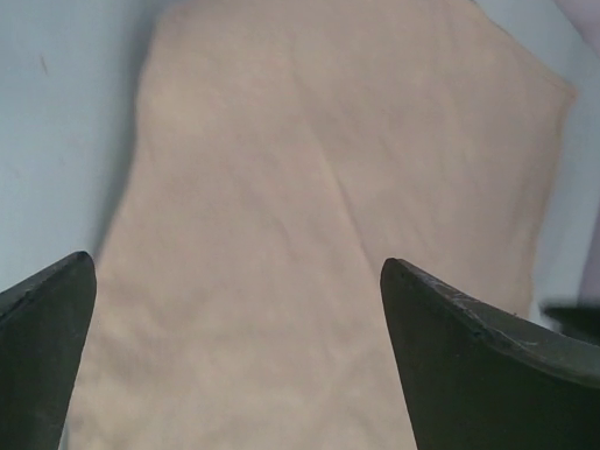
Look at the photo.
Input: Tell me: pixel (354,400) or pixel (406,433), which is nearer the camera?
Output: pixel (354,400)
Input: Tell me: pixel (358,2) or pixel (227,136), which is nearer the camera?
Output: pixel (227,136)
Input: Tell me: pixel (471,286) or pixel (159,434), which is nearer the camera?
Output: pixel (159,434)
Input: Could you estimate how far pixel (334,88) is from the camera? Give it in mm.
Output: 292 millimetres
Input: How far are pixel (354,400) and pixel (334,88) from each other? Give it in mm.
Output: 221 millimetres
